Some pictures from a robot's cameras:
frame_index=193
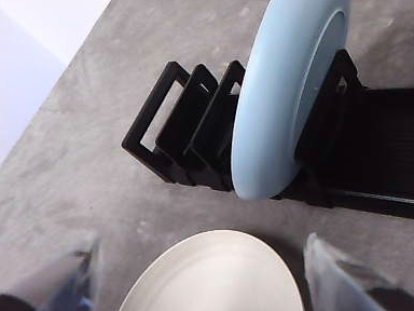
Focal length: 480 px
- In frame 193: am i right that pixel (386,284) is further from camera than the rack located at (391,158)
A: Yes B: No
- B
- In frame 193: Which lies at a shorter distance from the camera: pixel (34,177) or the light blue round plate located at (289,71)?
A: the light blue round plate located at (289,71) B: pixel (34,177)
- A
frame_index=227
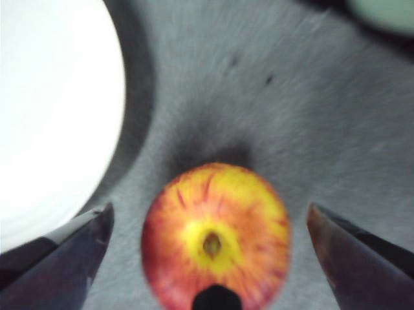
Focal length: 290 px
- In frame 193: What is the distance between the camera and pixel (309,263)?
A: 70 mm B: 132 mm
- B
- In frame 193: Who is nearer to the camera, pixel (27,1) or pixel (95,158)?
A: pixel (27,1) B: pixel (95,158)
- B
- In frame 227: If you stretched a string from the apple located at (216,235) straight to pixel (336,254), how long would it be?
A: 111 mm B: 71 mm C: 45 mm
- C
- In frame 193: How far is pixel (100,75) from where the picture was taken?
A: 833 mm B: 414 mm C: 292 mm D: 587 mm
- A
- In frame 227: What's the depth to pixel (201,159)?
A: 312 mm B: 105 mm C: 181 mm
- C
